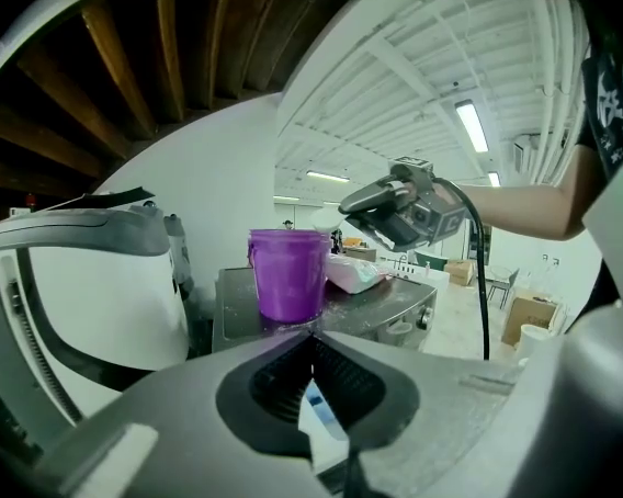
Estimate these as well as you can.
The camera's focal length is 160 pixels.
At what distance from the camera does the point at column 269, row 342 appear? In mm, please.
88 millimetres.

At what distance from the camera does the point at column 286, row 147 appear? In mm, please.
2823 millimetres.

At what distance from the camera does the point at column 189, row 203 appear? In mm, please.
1209 millimetres.

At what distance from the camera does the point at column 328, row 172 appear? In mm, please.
3990 millimetres.

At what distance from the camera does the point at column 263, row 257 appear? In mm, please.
275 millimetres.

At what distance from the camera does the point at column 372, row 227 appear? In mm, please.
243 millimetres.

